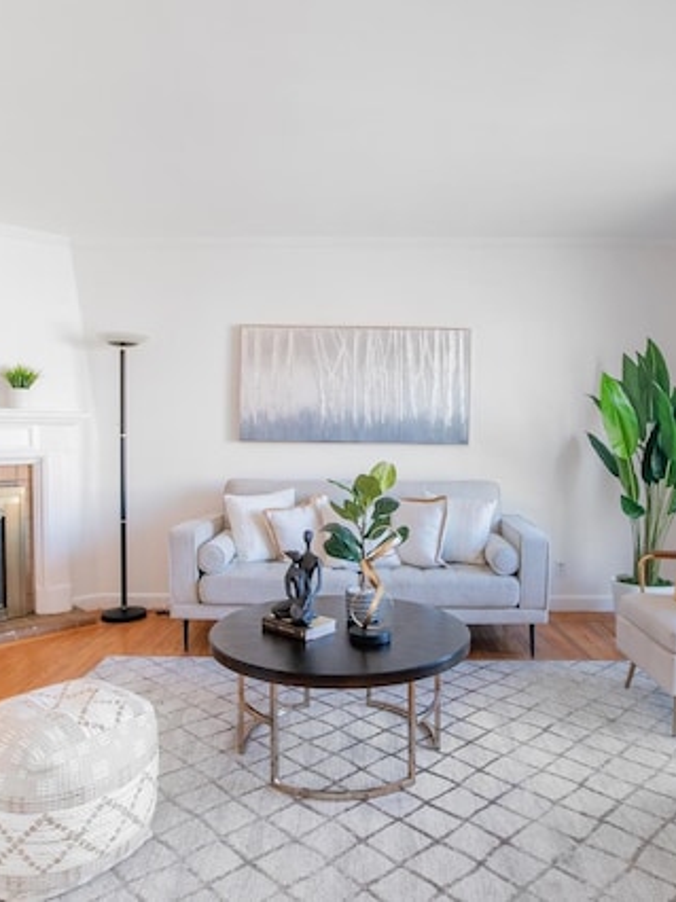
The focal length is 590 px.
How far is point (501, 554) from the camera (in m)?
3.408
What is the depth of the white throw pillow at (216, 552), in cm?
334.3
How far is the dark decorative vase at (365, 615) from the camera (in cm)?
232.4
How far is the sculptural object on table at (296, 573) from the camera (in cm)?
231.6
